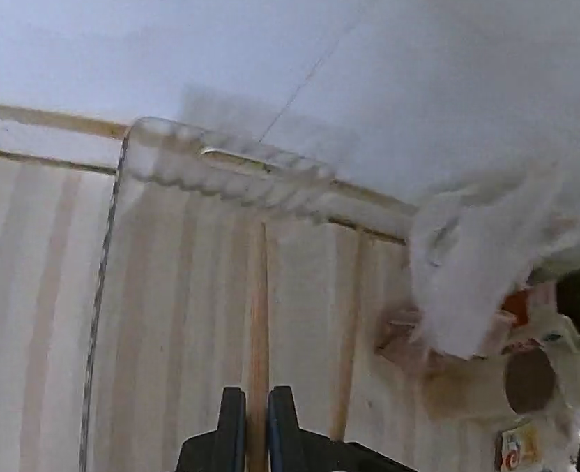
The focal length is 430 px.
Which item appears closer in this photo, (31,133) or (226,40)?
(226,40)

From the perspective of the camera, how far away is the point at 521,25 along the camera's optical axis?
0.612 feet

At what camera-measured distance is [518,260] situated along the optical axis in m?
0.29

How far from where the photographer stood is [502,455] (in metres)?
0.39

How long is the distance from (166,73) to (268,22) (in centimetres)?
7.3

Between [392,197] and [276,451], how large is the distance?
313 mm

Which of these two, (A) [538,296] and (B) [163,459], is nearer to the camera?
(B) [163,459]

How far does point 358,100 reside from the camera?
262mm

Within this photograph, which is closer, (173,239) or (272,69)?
(272,69)

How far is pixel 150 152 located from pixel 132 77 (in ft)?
0.24

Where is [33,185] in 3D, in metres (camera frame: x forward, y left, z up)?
(0.277, 0.190, 0.043)

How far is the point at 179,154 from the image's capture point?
307 millimetres

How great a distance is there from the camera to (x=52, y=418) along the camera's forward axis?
22.9cm

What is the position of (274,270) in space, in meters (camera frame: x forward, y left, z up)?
(0.346, 0.013, -0.028)

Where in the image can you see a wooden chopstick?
(258, 315)

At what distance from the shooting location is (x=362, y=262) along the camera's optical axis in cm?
39.2

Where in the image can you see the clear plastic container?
[111,261]

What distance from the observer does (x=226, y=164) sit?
1.055ft

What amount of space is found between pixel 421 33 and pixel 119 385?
11.26 inches
